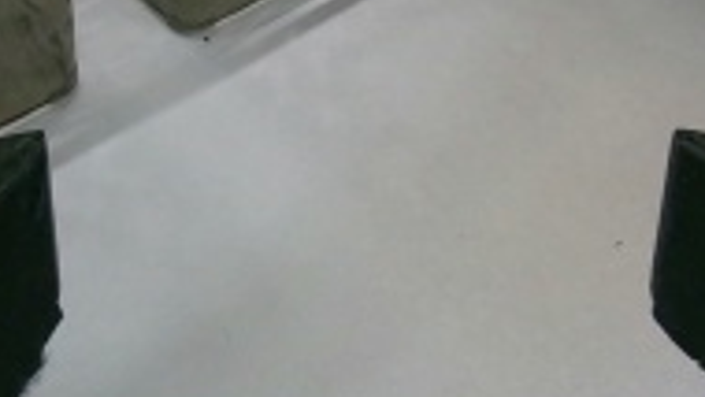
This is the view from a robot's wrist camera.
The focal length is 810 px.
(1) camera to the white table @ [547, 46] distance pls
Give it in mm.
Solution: 327 mm
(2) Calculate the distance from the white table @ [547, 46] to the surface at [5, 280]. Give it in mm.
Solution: 279 mm
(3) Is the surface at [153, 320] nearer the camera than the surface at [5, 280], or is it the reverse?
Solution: the surface at [5, 280]
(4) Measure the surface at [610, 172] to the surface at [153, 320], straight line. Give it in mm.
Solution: 166 mm
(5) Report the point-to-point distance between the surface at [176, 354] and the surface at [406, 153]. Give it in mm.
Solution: 106 mm
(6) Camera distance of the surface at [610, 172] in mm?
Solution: 293 mm
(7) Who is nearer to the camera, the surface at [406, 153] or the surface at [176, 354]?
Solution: the surface at [176, 354]
